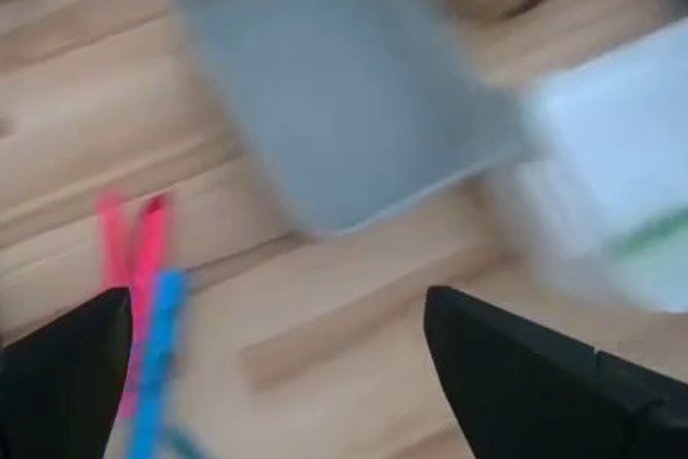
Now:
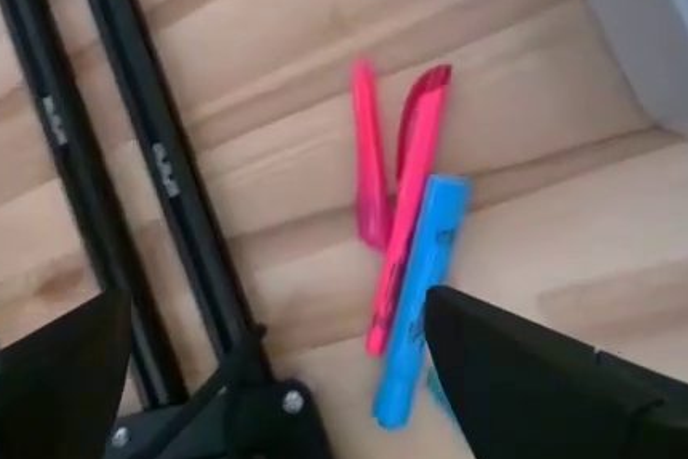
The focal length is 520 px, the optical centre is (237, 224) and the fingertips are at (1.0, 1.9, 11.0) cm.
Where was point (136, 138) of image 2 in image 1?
out of view
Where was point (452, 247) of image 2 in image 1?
[176, 322]
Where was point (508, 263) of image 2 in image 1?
[215, 329]
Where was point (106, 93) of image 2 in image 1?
out of view
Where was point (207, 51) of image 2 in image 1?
out of view
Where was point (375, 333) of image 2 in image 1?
[126, 396]
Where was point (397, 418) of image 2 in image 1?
out of view
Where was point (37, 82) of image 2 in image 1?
out of view
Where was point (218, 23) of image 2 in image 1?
out of view
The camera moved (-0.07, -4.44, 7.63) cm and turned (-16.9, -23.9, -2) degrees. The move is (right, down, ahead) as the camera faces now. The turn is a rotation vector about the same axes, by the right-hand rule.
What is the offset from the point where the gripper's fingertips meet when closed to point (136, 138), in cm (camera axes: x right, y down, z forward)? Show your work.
Same point in image 1: out of view, so can't triangulate
Depth by eye: about 27.4 cm
Right of the camera = (x - centre x) * depth / focal length = (136 - 237) * 27.4 / 520 = -5.3 cm
Down from the camera = (y - centre y) * depth / focal length = (138 - 224) * 27.4 / 520 = -4.5 cm
From the fingertips = (right, down, depth) - fingertips = (-5.3, -4.5, 27.4) - (1.0, 1.9, 11.0) = (-6.3, -6.4, 16.4) cm
Between the fingers? no
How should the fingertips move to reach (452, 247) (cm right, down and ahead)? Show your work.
Same point in image 1: (176, 322)
Lens distortion: small
Corrected for the turn = (176, 322) rotated by (16.9, 23.9, 2) degrees = (398, 167)
Parallax in y = 167 - 247 = -80 px
Pixels from centre = 167 - 224 = -57 px
Depth = (focal length * move down - pixels from centre * move ahead) / parallax = (520 * (-4.44) - (-57) * 7.63) / (-80) = (-2308.8 - (-434.91)) / (-80) = -1873.89 / (-80) = 23.4 cm
Right of the camera = (x - centre x) * depth / focal length = (452 - 237) * 23.4 / 520 = 9.7 cm
Down from the camera = (y - centre y) * depth / focal length = (247 - 224) * 23.4 / 520 = 1.0 cm
From the fingertips = (right, down, depth) - fingertips = (9.7, 1.0, 23.4) - (1.0, 1.9, 11.0) = (8.7, -0.9, 12.4) cm
Between the fingers? no
